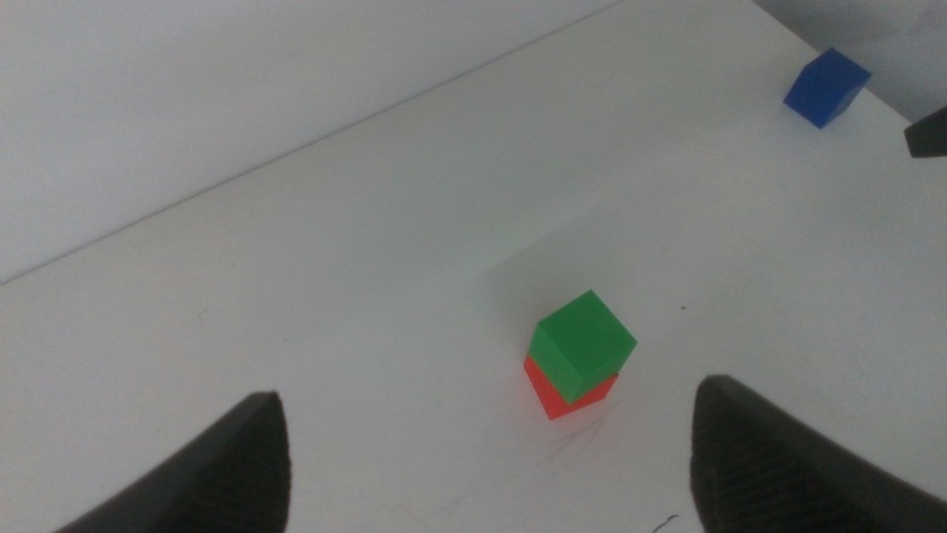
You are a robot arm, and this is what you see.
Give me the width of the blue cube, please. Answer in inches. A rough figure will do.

2

